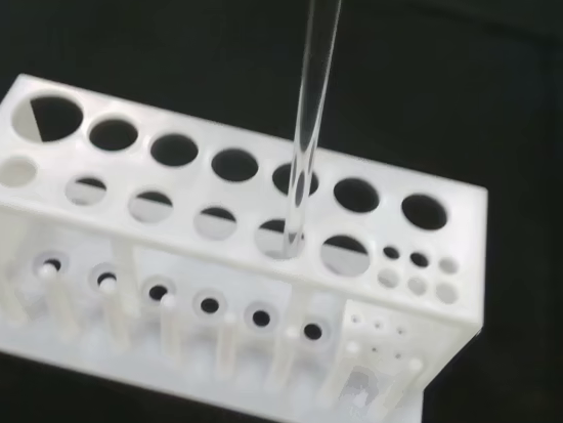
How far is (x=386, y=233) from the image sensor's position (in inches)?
10.68

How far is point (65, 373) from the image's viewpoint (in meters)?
0.308

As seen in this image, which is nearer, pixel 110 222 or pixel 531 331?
pixel 110 222

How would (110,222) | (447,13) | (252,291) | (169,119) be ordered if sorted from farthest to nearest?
(447,13) → (252,291) → (169,119) → (110,222)

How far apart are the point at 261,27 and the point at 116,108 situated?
206mm

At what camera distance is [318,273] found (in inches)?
10.01

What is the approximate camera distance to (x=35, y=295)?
31.9 cm

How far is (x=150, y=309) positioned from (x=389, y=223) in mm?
134

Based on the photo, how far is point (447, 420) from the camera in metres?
0.321

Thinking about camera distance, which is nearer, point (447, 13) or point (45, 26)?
point (45, 26)

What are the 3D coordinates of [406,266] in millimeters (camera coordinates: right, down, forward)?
(53, 23, 263)

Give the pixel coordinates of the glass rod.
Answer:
(307, 125)

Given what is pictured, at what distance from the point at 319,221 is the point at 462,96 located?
0.232m

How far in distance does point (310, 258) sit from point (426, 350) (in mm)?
73

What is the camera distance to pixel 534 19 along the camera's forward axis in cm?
51.2

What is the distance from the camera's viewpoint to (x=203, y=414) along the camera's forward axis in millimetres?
306

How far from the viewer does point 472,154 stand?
1.389ft

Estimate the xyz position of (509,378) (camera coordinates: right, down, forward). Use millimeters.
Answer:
(121, 89, 338)
